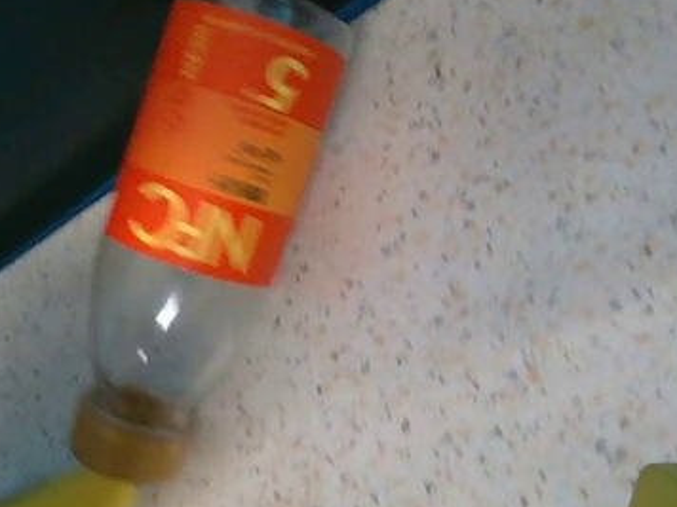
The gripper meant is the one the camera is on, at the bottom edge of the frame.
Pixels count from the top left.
- the brown cap distance from fingertips: 15.5cm
- TCP aim correction toward the bottle at (250,63): left 0.1cm, up 2.0cm
- axial distance tip to the bottle at (250,63): 14.3cm
